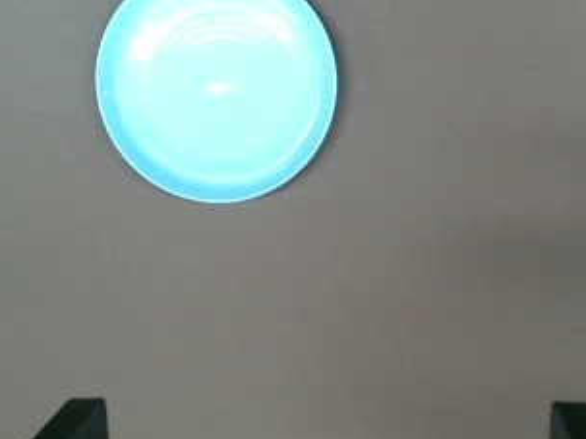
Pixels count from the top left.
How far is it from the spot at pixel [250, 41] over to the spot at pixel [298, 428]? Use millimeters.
about 320 millimeters
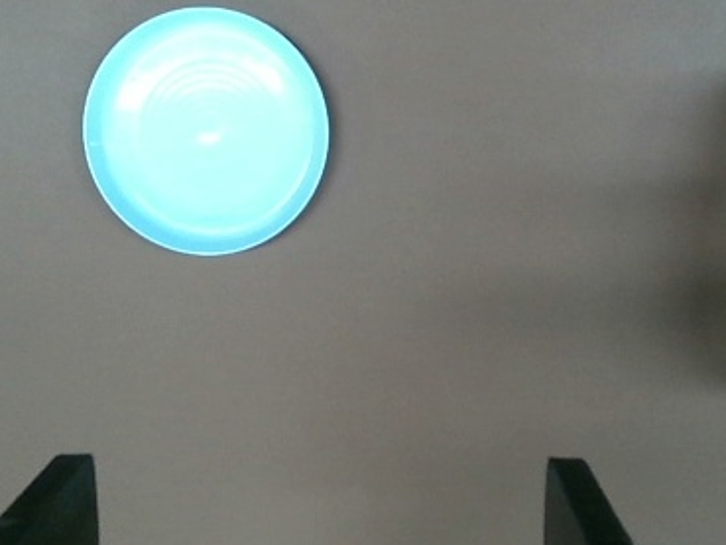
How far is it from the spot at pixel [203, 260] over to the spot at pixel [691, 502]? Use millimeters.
about 443 millimeters
